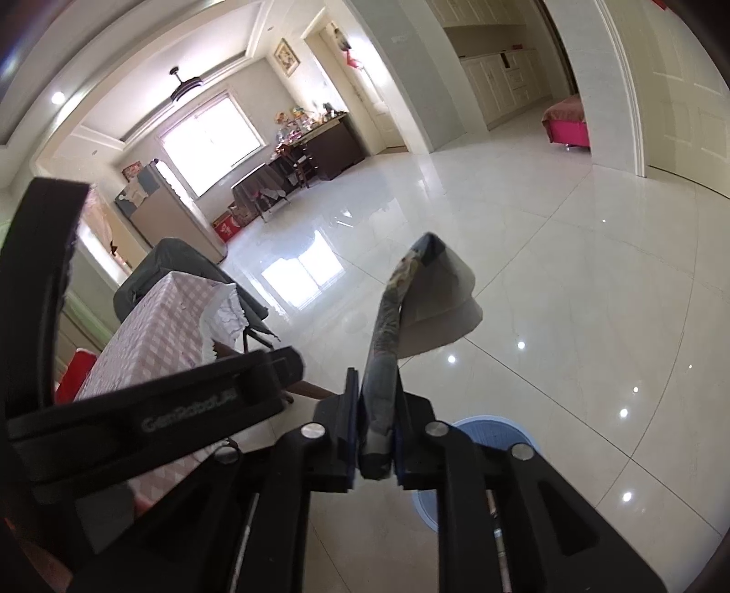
In this photo, of the point at (268, 270) and the point at (328, 170), the more distant one is the point at (328, 170).
Straight-line distance, the point at (393, 68) to the point at (476, 104): three feet.
Of the point at (280, 78) and the point at (393, 68), the camera is closer to the point at (393, 68).
For the point at (212, 226) versus the point at (476, 104), the deeper object is the point at (212, 226).
The z-distance from the camera to the point at (497, 226) is four feet.
The segment joining the point at (497, 226) and the point at (280, 78) has a length of sixteen feet.
